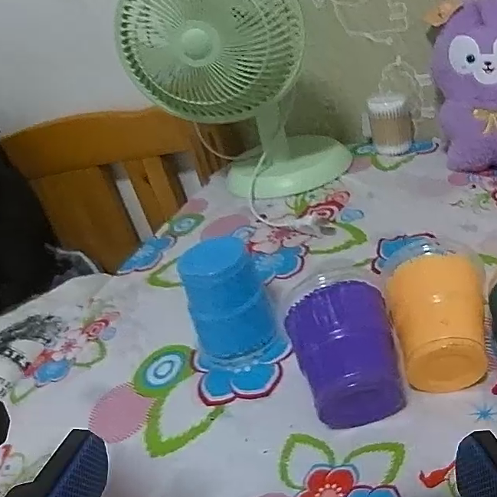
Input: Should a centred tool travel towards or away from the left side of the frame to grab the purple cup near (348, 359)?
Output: away from
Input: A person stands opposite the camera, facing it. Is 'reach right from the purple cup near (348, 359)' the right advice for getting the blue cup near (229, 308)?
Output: yes
